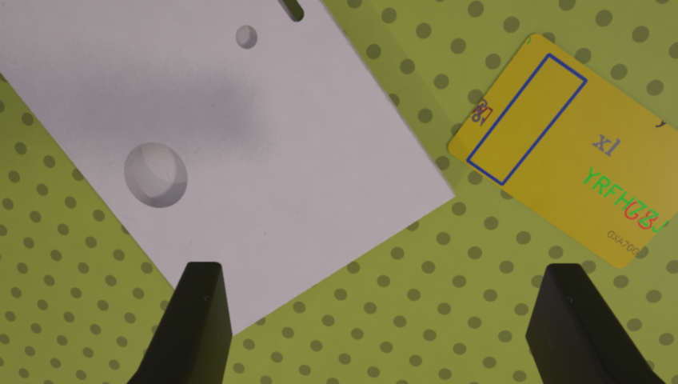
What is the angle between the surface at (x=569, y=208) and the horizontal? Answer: 0 degrees.
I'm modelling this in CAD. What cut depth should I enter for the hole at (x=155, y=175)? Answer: 0.3 inches.
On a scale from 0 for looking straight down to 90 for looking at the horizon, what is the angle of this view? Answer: 17 degrees.
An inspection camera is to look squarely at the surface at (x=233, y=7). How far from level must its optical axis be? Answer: 90 degrees.
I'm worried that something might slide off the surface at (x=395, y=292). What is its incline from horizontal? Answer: 0 degrees.
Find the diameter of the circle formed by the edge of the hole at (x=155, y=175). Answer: 1.1 inches.
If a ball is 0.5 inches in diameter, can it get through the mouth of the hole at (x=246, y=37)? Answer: No.
